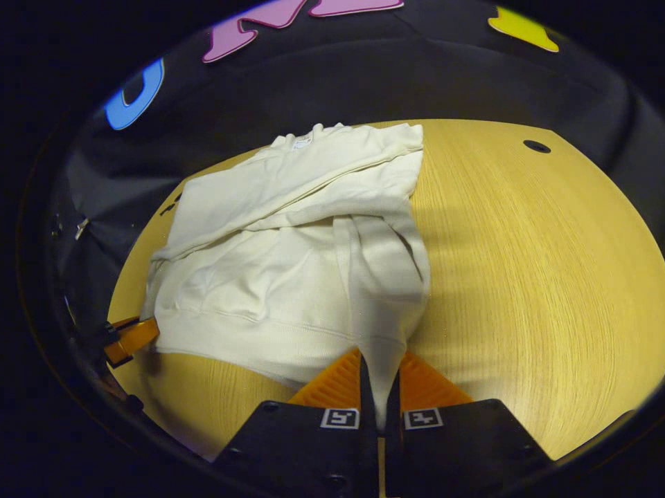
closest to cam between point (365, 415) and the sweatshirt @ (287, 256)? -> point (365, 415)
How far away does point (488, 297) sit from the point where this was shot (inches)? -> 5.4 in
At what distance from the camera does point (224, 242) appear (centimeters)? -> 25.1 cm
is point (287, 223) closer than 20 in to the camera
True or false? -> true
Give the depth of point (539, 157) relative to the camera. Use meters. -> 0.209 m
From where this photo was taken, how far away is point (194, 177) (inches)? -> 23.4 in
